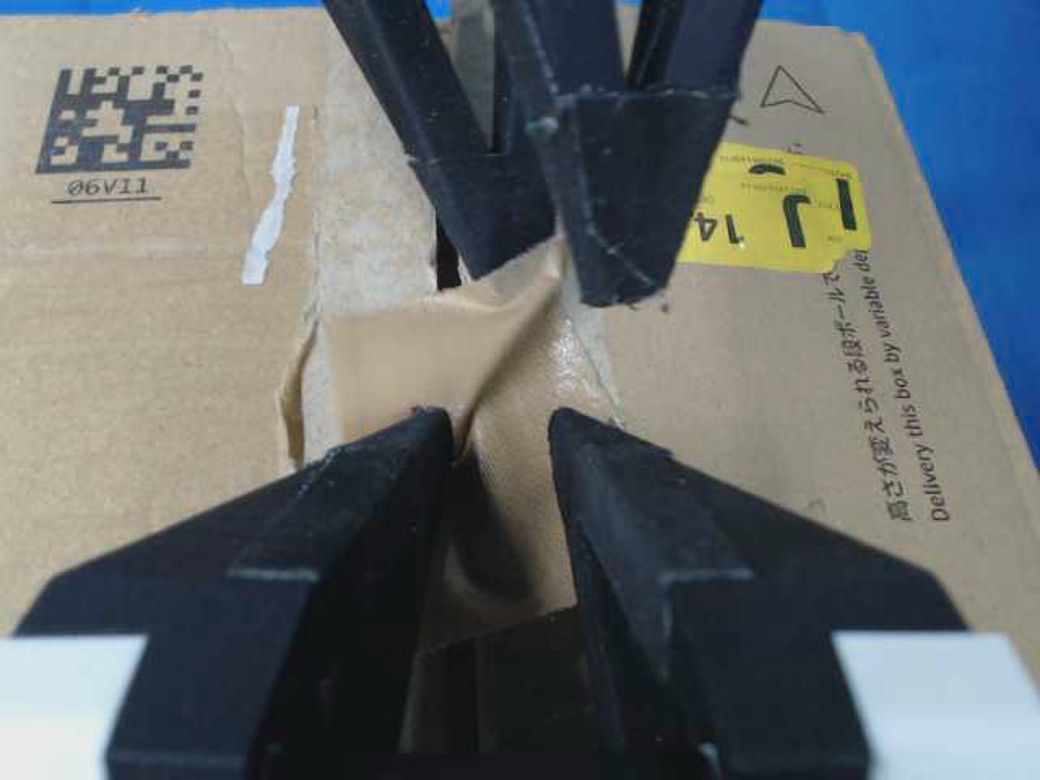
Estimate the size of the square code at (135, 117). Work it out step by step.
Real span ≈ 3.2 cm
Edges: (48, 119), (201, 117)
Span in the image = √((201 − 48)² + (119 − 117)²) = 153 px
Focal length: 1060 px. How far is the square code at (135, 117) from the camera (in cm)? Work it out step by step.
Distance = focal length × real span / span in the image = 1060 × 3.2 / 153 = 22.2 cm
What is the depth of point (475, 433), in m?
0.176
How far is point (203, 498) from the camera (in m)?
0.173
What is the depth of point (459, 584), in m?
0.171
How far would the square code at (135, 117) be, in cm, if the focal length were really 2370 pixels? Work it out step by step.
Distance = focal length × real span / span in the image = 2370 × 3.2 / 153 = 49.6 cm
